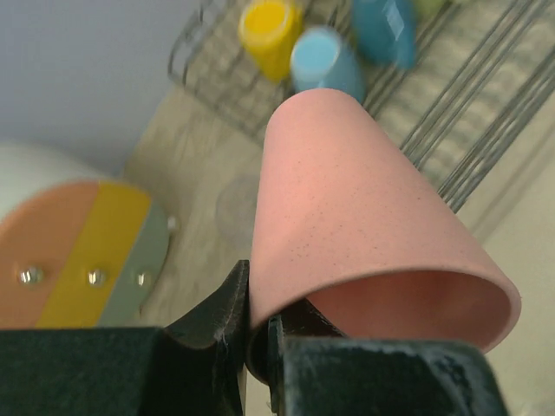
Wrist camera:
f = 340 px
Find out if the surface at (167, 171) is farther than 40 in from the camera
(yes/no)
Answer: no
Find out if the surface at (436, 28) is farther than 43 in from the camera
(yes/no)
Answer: no
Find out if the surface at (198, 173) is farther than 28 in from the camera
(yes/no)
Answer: no
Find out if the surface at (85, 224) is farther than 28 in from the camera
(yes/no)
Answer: no
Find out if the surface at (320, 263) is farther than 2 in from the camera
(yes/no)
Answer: yes
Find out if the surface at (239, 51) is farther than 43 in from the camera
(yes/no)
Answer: no
